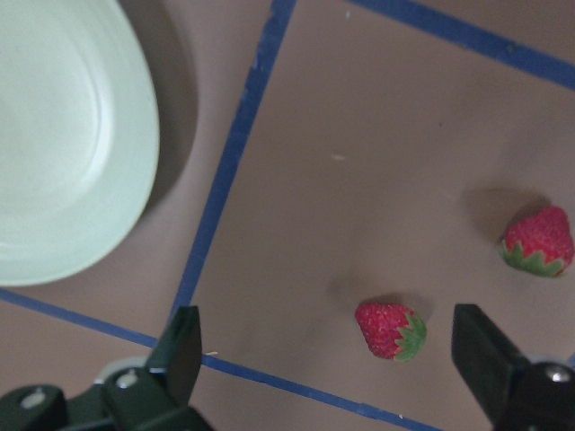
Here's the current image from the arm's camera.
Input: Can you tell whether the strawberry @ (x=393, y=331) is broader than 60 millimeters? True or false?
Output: false
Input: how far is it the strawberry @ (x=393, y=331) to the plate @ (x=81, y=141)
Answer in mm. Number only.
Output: 192
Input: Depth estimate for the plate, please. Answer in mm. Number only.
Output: 212
